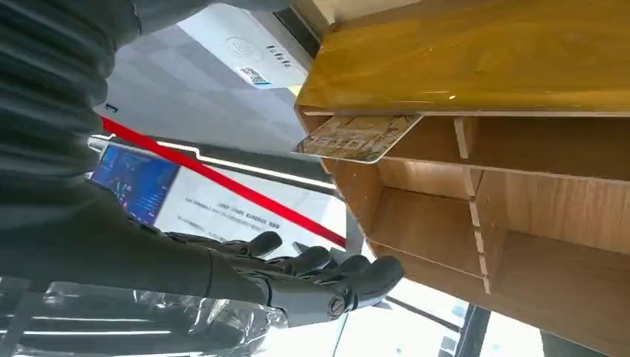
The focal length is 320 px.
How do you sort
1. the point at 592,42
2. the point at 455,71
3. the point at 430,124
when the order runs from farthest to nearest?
the point at 430,124 → the point at 455,71 → the point at 592,42

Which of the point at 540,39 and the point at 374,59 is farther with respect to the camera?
the point at 374,59

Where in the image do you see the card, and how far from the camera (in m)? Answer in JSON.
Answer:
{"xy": [357, 137], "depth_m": 0.154}

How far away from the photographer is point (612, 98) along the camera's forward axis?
0.10 metres

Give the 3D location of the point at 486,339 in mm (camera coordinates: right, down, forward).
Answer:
(1541, 1433, 2875)

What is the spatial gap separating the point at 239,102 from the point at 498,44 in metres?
2.70

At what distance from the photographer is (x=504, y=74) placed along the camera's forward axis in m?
0.13

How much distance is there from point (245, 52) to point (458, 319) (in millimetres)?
3452

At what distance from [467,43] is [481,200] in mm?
84

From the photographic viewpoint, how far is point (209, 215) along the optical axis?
4.07 m

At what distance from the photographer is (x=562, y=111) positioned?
112 mm

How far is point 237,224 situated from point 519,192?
12.397ft

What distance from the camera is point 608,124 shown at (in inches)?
5.11

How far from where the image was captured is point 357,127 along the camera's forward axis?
0.16 m

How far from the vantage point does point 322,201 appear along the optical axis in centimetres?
340.2

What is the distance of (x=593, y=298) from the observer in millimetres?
196

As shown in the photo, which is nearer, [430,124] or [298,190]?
[430,124]

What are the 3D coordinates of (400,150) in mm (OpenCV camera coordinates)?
(47, -17, 179)
